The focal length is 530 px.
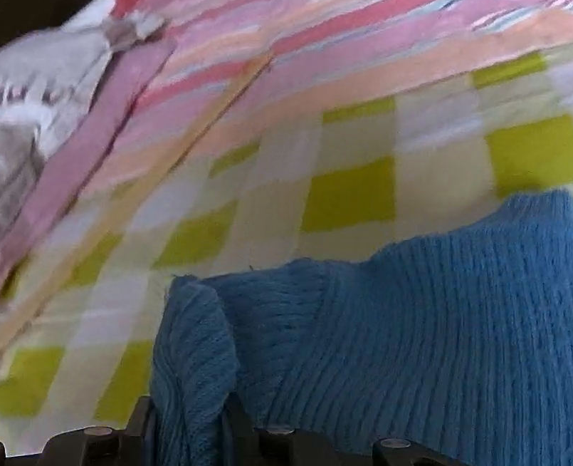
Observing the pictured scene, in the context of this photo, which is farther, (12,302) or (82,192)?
(82,192)

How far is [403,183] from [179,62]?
1.468 feet

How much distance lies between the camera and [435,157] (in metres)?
0.303

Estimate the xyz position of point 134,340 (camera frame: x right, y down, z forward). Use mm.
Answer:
(-91, 65, 307)

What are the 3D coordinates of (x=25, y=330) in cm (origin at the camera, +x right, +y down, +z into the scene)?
(-19.9, 7.4, 36.9)

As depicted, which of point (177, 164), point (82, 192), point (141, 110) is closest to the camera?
point (177, 164)

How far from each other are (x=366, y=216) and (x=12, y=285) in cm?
32.6

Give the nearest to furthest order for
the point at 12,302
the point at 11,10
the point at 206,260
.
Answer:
the point at 206,260
the point at 12,302
the point at 11,10

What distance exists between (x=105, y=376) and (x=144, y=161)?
10.52 inches

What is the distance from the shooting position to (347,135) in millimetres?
360

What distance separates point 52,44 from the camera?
62.6 cm

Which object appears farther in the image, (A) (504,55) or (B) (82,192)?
(B) (82,192)

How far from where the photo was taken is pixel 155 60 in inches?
26.23

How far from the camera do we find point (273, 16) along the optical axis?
2.032 ft

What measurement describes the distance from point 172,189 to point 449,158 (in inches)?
9.20

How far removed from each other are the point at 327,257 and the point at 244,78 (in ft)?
1.031

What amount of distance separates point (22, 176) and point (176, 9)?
0.447 m

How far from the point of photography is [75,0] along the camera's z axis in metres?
1.160

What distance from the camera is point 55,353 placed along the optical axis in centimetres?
33.4

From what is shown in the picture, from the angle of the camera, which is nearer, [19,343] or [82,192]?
[19,343]

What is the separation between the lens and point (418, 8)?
0.461 metres

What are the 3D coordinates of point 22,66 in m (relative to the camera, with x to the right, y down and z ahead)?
(-0.324, -0.219, 0.593)

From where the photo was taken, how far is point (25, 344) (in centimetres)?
35.8
